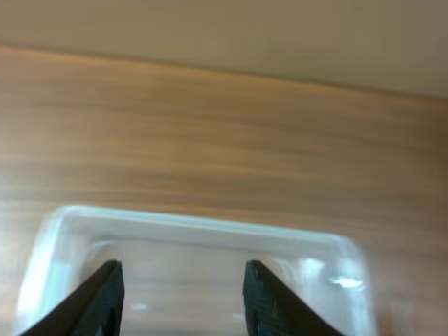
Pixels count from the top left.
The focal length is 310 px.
Prompt: Give the along-axis distance from the fingertip plane to the container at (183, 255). Report lengths in millimetres.
Response: About 241 millimeters.

Prompt: What's the sideways correction so the jaws line up with the container (millimetres)?
Response: 5 millimeters left.

